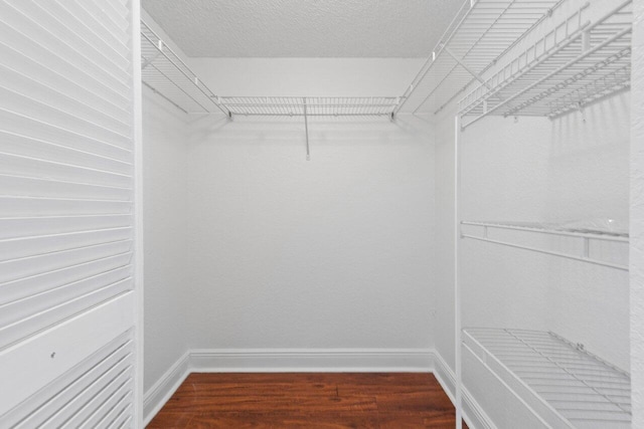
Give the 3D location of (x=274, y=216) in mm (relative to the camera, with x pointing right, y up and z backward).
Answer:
(-332, -14, -2271)

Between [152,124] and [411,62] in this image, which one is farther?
[411,62]

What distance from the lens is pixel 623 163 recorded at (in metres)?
0.91

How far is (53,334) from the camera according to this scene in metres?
0.58

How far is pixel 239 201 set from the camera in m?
2.27

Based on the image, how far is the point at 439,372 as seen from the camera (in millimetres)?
2150

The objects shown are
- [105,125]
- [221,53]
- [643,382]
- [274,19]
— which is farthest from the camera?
[221,53]

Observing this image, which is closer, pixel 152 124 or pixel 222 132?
pixel 152 124

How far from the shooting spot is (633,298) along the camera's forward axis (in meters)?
0.46

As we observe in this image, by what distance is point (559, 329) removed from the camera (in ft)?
3.80

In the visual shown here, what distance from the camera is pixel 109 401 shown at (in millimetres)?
736

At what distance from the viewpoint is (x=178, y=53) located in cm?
214

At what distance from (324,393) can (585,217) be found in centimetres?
164

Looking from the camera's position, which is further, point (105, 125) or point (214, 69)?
point (214, 69)

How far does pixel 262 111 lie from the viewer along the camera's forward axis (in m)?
2.25

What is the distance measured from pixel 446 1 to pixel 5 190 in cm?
192

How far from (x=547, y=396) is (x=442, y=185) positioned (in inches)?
55.4

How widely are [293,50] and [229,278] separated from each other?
1596 millimetres

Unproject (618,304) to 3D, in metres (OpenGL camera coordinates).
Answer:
(0.84, -0.26, -0.92)

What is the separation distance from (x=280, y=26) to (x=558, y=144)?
1.53m

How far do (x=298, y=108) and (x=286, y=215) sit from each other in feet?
2.43

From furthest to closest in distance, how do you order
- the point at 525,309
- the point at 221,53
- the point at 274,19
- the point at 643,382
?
the point at 221,53
the point at 274,19
the point at 525,309
the point at 643,382

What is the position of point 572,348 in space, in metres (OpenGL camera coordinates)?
(0.83, -0.44, -1.08)
